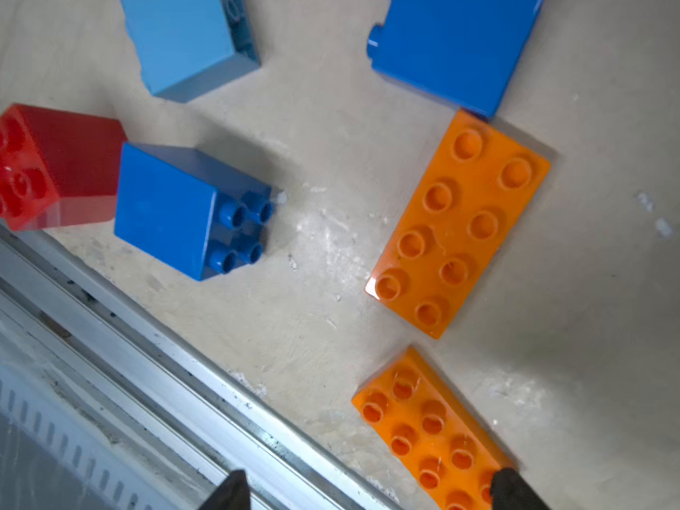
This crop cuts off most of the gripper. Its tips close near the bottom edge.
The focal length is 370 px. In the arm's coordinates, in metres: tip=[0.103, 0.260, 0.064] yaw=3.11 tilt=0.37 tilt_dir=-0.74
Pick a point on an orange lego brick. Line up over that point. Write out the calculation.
Orange lego brick: pixel (408, 403)
Going straight down, the gripper lands at: (407, 405)
Offset right in the image ~ 0.000 m
Offset up in the image ~ 0.000 m
Image right, in the arm's axes = (cos(yaw), sin(yaw)) = (cos(3.11), sin(3.11)) = (-1.000, 0.032)
Image up, in the arm's axes = (-sin(yaw), cos(yaw)) = (-0.032, -1.000)
Move = offset right * image right + offset up * image up = 0.000 * (-1.000, 0.032) + 0.000 * (-0.032, -1.000) = (0.000, 0.000) m
New position = tip + move = (0.103, 0.260) + (0.000, 0.000) = (0.103, 0.260) m
Distance to move = sqrt(0.000**2 + 0.000**2) = 0.000 m
Lined up to begin with (within 0.02 m)? 0.000 < 0.02, so yes
